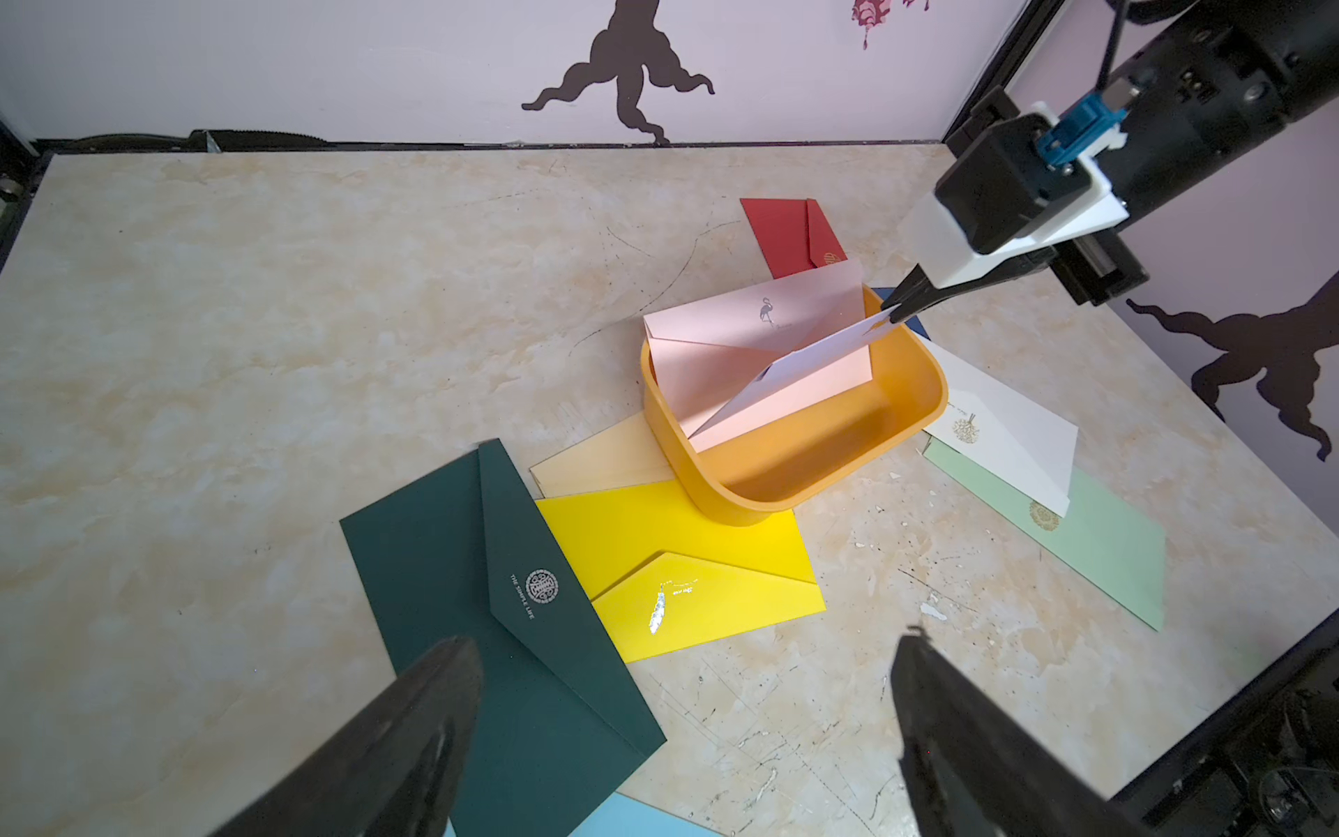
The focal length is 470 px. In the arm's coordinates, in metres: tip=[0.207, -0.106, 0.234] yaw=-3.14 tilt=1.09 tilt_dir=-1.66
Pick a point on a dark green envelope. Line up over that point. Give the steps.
Dark green envelope: at (434, 564)
Where the gripper would land: (607, 725)
Offset right in the image ~ -0.118 m
Offset up in the image ~ 0.080 m
Image right, in the arm's axes = (cos(yaw), sin(yaw)) = (cos(-3.14), sin(-3.14)) = (-1.000, -0.002)
Image up, in the arm's axes = (-sin(yaw), cos(yaw)) = (0.002, -1.000)
Move = offset right * image right + offset up * image up = -0.118 * (-1.000, -0.002) + 0.080 * (0.002, -1.000) = (0.118, -0.080) m
Target = tip + move = (0.207, -0.106) + (0.118, -0.080) = (0.325, -0.186) m
Distance to move = sqrt(0.118**2 + (-0.080)**2) = 0.143 m
Lined up to begin with (within 0.02 m)? 0.143 >= 0.02, so no
